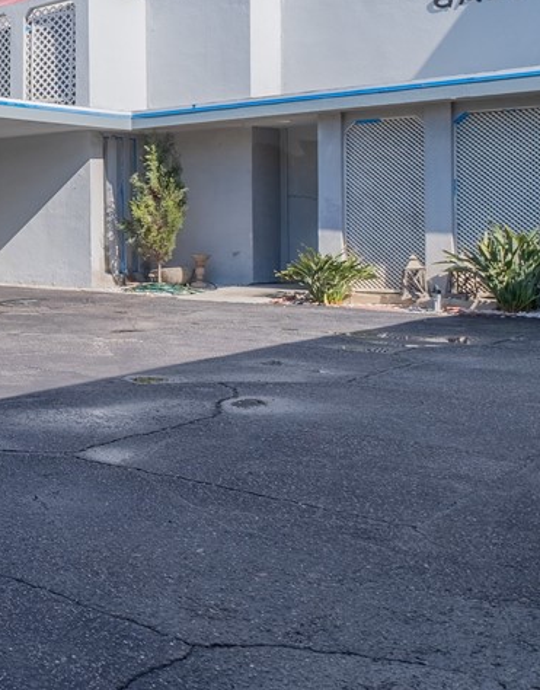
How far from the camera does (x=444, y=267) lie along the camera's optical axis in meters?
13.1

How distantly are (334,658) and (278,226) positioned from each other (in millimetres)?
14009

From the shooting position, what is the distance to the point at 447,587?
11.3ft

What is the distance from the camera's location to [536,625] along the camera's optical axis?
3138 mm

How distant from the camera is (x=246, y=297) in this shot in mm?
14464

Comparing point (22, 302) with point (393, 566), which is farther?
point (22, 302)

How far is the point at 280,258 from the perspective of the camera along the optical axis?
54.6 ft

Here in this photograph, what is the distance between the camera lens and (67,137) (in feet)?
54.9

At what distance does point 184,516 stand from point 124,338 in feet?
20.1

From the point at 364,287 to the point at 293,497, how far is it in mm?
9862

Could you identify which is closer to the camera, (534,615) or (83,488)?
(534,615)

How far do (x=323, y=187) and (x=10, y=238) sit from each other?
687cm

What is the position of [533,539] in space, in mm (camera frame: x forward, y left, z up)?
(3907, -1113, -806)

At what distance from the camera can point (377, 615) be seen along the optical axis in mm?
3244

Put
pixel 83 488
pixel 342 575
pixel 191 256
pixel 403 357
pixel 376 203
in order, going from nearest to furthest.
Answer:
pixel 342 575, pixel 83 488, pixel 403 357, pixel 376 203, pixel 191 256

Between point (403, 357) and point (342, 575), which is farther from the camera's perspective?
point (403, 357)

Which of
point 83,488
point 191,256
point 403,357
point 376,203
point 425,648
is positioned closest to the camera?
point 425,648

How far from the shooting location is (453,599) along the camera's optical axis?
3357 millimetres

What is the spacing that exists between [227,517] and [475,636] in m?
1.46

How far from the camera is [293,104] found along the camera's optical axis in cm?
1376

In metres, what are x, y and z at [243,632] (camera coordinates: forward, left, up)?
(3.13, 0.08, -0.92)

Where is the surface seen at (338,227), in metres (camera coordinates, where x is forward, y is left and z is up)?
(14.30, -1.09, 1.87)

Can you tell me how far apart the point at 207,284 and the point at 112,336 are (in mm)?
6257
